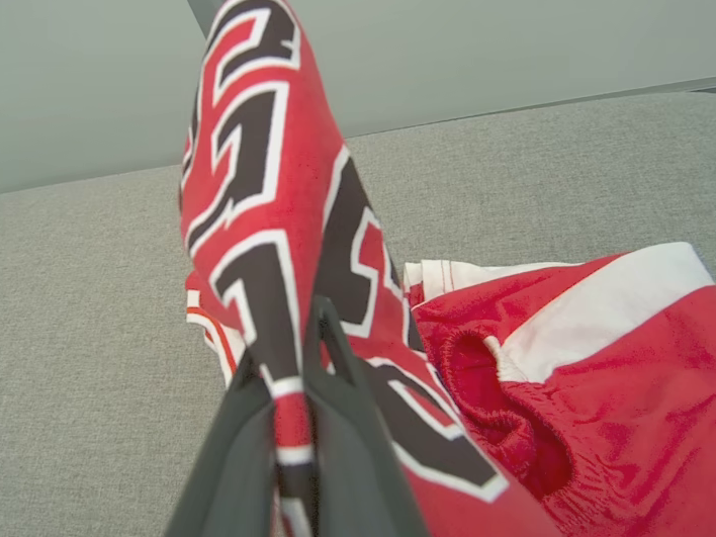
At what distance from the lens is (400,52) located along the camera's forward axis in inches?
25.76

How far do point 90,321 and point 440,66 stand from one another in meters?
0.550

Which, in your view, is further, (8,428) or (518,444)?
(8,428)

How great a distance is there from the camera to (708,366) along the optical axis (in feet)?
0.770

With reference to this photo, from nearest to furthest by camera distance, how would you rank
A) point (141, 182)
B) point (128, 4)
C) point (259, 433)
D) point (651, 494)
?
point (259, 433) < point (651, 494) < point (141, 182) < point (128, 4)

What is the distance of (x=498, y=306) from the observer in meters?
0.265

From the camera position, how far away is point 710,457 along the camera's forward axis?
208 mm

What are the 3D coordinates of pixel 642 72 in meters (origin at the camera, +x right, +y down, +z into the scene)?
(0.370, -0.259, 0.712)

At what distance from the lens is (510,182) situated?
0.345 metres

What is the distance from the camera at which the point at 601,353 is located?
246 mm

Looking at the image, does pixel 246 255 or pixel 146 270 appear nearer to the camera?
pixel 246 255

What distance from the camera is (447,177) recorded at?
13.95 inches

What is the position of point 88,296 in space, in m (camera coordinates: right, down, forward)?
(-0.196, 0.021, 0.338)

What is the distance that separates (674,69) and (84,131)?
32.39 inches

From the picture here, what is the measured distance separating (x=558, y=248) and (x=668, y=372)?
98 mm

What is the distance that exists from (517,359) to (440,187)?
0.474 ft

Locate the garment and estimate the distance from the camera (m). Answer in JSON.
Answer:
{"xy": [278, 213], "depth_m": 0.088}

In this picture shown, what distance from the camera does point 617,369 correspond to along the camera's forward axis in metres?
0.240
